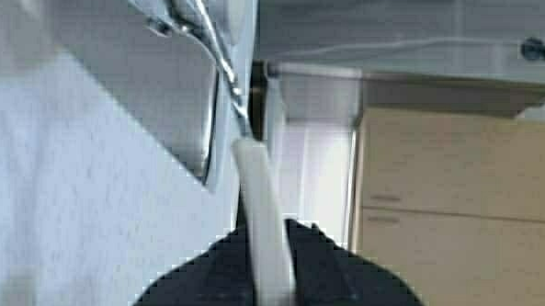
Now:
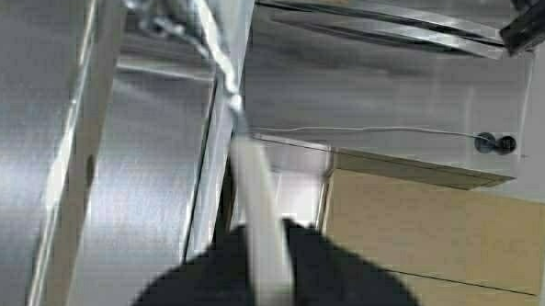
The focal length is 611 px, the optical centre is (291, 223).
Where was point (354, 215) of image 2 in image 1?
[390, 157]
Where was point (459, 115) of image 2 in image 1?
[501, 23]
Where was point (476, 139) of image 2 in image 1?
[522, 46]
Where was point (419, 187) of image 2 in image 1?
[459, 121]
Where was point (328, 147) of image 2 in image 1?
[358, 72]
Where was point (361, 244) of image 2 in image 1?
[401, 188]
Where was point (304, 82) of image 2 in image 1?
[328, 4]
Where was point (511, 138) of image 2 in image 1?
out of view
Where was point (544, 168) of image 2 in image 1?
out of view
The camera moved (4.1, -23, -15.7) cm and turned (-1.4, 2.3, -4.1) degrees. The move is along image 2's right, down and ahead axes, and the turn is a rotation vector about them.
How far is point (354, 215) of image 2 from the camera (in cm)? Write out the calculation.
Same point in image 1: (390, 157)
Lens distortion: small
Without the rotation = (390, 157) rotated by (1.4, -2.3, 4.1) degrees = (370, 149)
Parallax in y = 149 - 215 = -66 px
Pixels from centre = 149 - 223 = -74 px
Depth = (focal length * move down - pixels from centre * move ahead) / parallax = (611 * (-23) - (-74) * (-15.7)) / (-66) = (-14053 - 1161.8) / (-66) = -15214.8 / (-66) = 230.5 cm
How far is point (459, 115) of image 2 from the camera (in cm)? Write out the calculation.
Same point in image 1: (501, 23)
Lens distortion: small
Without the rotation = (501, 23) rotated by (1.4, -2.3, 4.1) degrees = (490, 24)
Parallax in y = 24 - 115 = -91 px
Pixels from centre = 24 - 223 = -199 px
Depth = (focal length * move down - pixels from centre * move ahead) / parallax = (611 * (-23) - (-199) * (-15.7)) / (-91) = (-14053 - 3124.3) / (-91) = -17177.3 / (-91) = 188.8 cm
